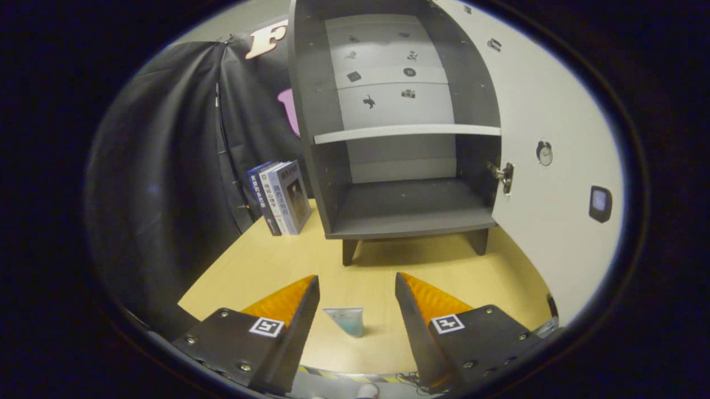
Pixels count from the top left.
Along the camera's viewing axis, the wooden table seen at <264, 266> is 43.9 centimeters out.
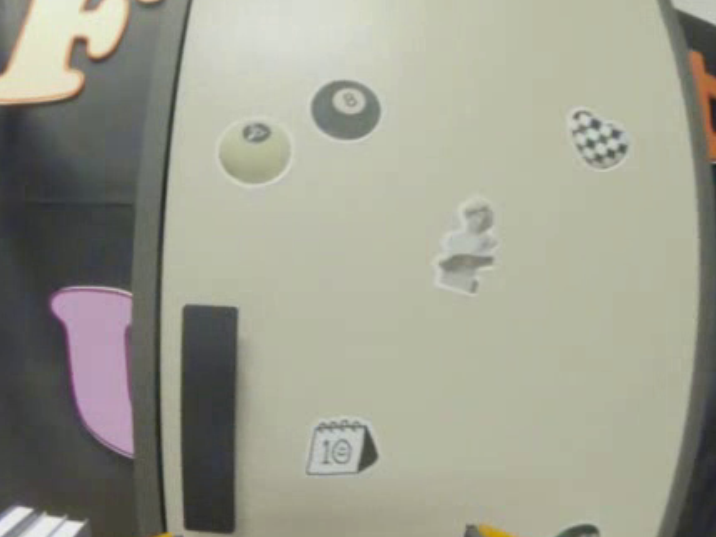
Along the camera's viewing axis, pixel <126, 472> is 74.0 centimeters out.
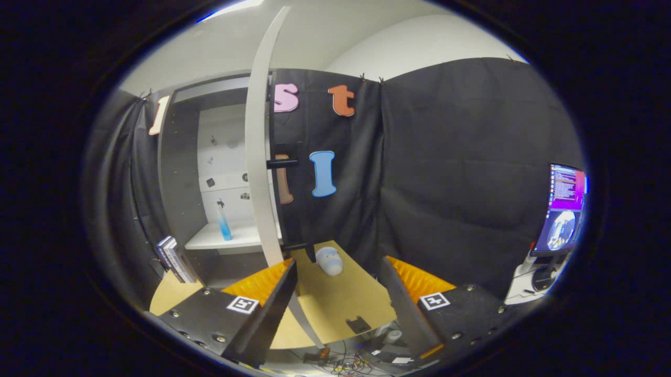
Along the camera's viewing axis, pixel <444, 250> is 68.0 centimeters out.
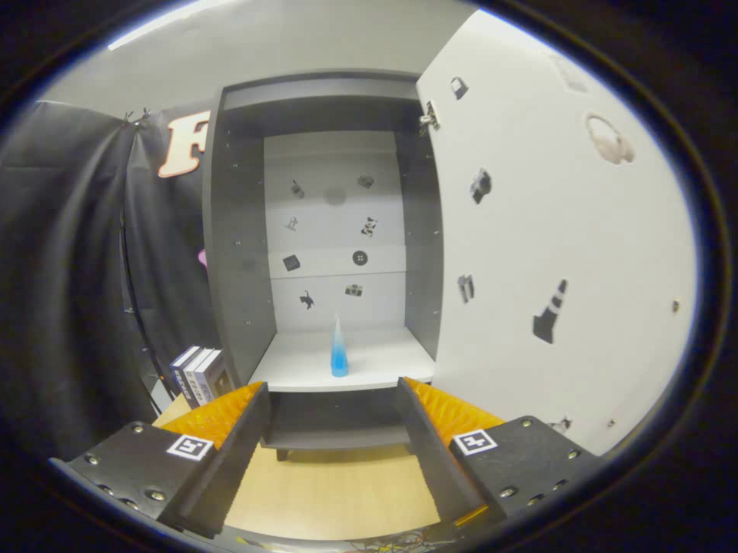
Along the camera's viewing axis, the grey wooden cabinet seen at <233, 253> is 36.4 centimeters out.
